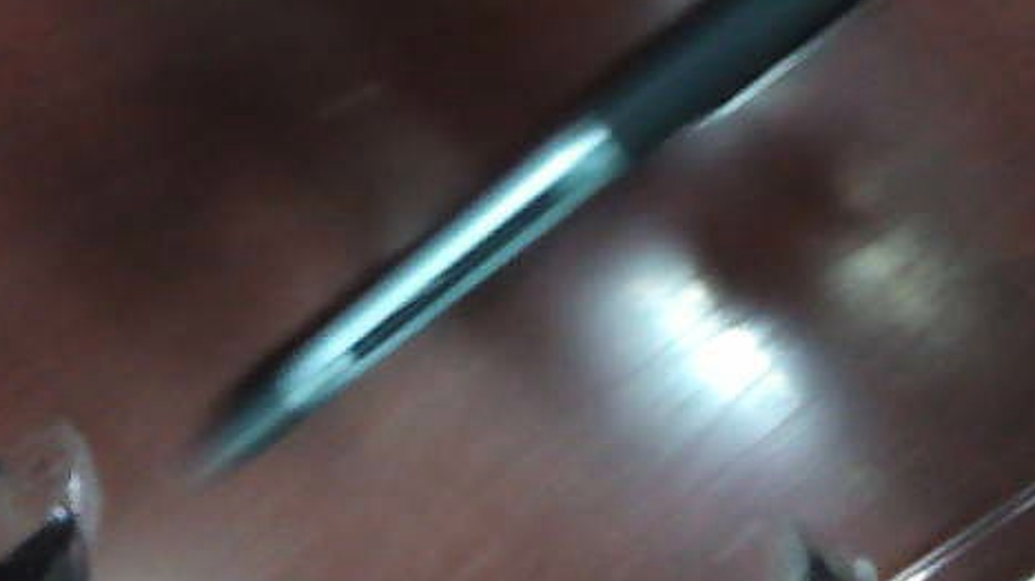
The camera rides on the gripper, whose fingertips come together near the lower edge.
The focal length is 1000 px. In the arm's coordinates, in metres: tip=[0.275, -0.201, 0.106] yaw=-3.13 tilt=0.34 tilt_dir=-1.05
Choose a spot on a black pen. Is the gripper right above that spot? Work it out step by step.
Black pen: pixel (617, 127)
Spot straight below the gripper: (538, 318)
Gap right in the image ≈ 0.011 m
Gap up in the image ≈ 0.032 m
Image right, in the arm's axes = (cos(yaw), sin(yaw)) = (cos(-3.13), sin(-3.13)) = (-1.000, -0.012)
Image up, in the arm's axes = (-sin(yaw), cos(yaw)) = (0.012, -1.000)
Move = gap right * image right + gap up * image up = 0.011 * (-1.000, -0.012) + 0.032 * (0.012, -1.000) = (-0.011, -0.032) m
Goal = tip + move = (0.275, -0.201) + (-0.011, -0.032) = (0.264, -0.233) m
Distance to move = sqrt((-0.011)^2 + (-0.032)^2) = 0.034 m
Lined up (within 0.02 m)? 0.034 >= 0.02, so no
